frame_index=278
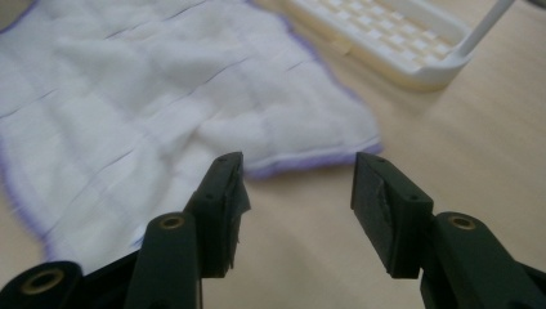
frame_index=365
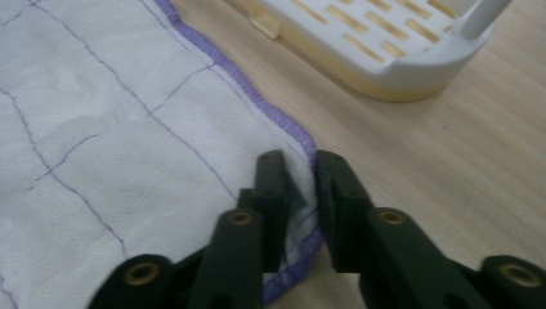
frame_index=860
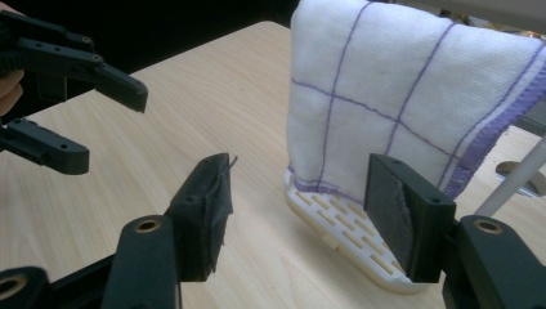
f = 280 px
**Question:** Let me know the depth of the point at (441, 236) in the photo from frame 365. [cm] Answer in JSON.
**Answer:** {"answer_cm": 10.7}

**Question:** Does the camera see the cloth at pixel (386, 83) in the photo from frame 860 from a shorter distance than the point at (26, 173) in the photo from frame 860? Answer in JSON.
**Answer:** {"answer": true}

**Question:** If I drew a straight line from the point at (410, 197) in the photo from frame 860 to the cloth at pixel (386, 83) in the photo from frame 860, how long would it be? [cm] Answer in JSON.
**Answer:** {"answer_cm": 9.3}

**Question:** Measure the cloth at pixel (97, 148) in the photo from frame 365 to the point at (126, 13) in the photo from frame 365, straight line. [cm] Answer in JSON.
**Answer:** {"answer_cm": 7.4}

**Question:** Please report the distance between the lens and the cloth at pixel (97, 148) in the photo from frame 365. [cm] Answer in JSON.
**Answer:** {"answer_cm": 9.8}

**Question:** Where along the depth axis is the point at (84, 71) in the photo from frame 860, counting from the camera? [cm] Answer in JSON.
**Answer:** {"answer_cm": 20.4}

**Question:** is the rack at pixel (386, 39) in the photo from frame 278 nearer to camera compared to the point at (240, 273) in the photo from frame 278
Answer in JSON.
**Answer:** {"answer": false}

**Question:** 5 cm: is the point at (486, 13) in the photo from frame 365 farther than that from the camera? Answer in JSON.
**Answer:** {"answer": true}

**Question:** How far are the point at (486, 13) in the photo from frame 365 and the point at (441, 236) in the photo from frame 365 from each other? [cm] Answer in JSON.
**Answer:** {"answer_cm": 8.2}

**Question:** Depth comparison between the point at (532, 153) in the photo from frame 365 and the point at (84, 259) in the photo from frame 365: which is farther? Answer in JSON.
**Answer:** {"answer": "point at (532, 153) in the photo from frame 365"}

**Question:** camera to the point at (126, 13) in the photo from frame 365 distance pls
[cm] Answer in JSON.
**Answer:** {"answer_cm": 13.3}

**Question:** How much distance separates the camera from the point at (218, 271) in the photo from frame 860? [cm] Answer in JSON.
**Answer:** {"answer_cm": 25.9}

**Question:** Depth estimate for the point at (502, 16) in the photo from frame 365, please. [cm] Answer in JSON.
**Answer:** {"answer_cm": 14.1}

